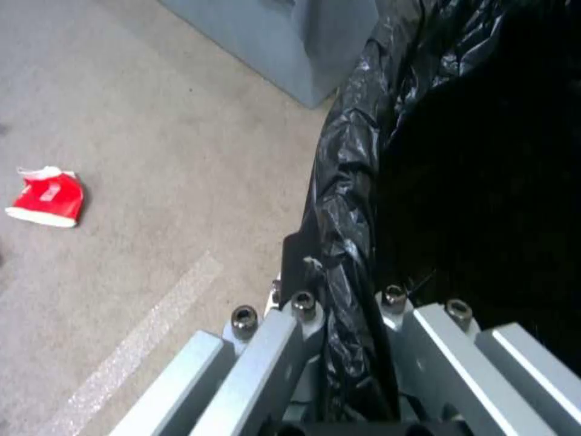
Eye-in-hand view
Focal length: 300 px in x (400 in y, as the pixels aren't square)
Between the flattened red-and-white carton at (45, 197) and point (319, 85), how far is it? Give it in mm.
Somewhere around 573 millimetres.
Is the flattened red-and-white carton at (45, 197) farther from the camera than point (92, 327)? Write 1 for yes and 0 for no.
1
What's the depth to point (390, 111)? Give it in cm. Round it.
Approximately 13 centimetres.
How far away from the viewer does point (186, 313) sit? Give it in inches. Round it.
About 19 inches from the camera.
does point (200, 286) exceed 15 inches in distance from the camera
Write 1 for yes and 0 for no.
1
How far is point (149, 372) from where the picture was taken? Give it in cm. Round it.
44 centimetres.
